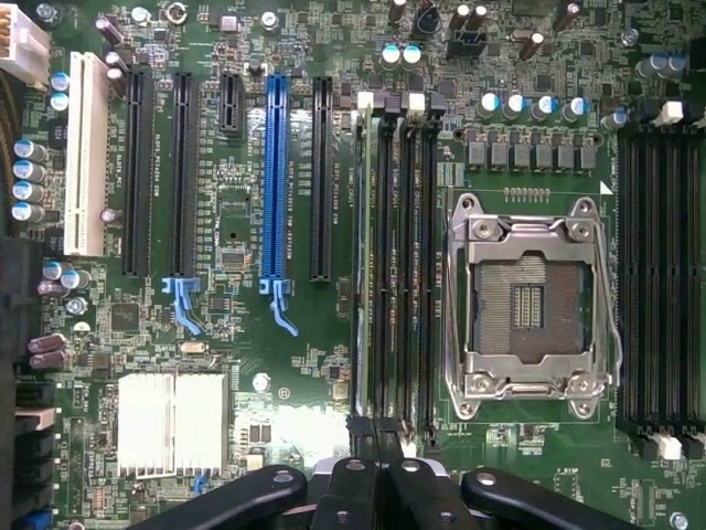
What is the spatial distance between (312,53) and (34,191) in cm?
13.8

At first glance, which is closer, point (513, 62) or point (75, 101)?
point (75, 101)

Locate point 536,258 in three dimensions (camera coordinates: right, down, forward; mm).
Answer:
(84, -5, 198)

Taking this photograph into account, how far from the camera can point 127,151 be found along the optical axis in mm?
189

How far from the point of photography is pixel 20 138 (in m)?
0.193

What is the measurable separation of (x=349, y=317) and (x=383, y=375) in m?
0.030

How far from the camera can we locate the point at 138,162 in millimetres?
189

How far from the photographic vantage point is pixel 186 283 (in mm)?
187

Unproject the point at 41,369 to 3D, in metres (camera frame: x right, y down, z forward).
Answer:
(-0.138, 0.044, 0.191)

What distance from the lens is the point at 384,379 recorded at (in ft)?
0.641

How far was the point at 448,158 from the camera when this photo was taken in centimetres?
20.1

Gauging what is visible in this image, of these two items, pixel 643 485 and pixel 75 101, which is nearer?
pixel 75 101

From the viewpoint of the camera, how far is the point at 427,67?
0.663 ft

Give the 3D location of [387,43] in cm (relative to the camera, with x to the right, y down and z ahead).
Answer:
(1.7, -10.6, 20.2)

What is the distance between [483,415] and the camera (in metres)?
0.199

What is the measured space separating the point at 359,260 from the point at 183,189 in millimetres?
83

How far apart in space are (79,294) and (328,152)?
12.8 cm

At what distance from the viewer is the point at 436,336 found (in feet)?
0.650

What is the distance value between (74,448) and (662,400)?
269 millimetres

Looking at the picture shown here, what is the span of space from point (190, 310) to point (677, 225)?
23.0 centimetres
